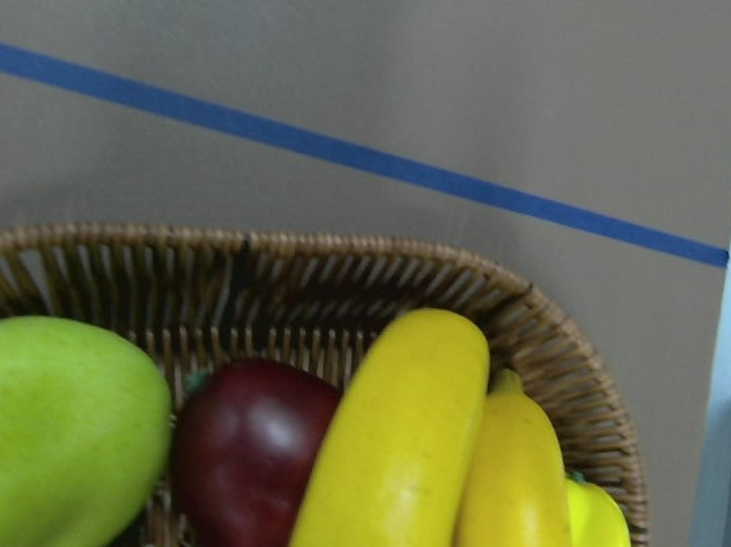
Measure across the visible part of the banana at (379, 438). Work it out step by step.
Actual size: about 3.8 cm
Edge pixels: (330, 427), (469, 459)
Size in pixels = sqrt((469 - 330)^2 + (459 - 427)^2) = 143 px
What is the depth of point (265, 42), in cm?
24.6
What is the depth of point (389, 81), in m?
0.262
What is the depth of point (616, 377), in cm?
29.5
